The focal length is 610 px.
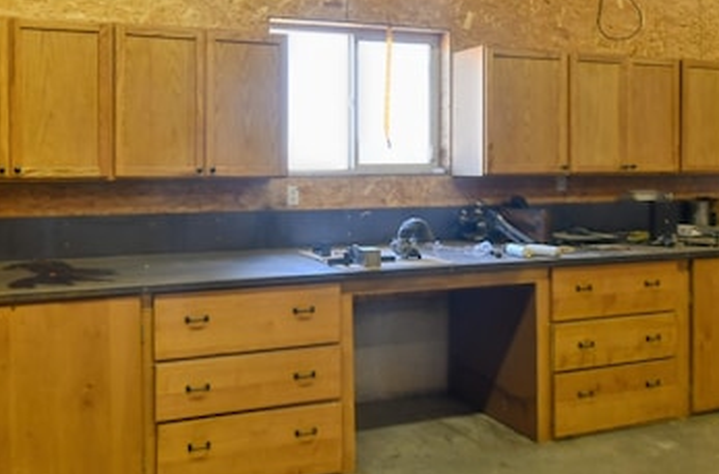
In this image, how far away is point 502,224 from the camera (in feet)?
11.4

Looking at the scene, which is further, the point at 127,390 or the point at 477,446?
the point at 477,446

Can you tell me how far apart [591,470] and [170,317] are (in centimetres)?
191

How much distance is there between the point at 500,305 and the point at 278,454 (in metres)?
1.39

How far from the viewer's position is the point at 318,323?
254 centimetres

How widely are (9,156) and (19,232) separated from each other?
1.38 feet

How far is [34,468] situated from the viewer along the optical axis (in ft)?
6.82

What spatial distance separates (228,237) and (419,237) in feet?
3.20

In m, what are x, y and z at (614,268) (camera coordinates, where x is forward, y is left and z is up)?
(3.26, -1.19, -0.14)

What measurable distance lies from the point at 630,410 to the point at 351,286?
1662 millimetres

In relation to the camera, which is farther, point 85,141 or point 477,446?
point 477,446

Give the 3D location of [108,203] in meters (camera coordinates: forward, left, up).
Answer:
(2.72, 1.18, 0.15)

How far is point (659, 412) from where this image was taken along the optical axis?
11.3 ft

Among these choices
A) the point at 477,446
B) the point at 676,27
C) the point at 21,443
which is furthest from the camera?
the point at 676,27

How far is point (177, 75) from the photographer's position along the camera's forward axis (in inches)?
100

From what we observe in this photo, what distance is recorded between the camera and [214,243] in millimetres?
2940

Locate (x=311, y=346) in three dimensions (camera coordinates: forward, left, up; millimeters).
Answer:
(2532, 209, -441)

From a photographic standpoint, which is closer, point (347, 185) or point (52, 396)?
point (52, 396)

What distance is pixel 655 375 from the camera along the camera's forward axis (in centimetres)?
342

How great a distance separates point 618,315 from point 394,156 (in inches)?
53.5

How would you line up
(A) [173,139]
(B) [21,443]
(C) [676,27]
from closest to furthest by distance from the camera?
1. (B) [21,443]
2. (A) [173,139]
3. (C) [676,27]

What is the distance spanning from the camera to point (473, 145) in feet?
11.4

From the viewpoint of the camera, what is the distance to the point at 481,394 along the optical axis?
348cm
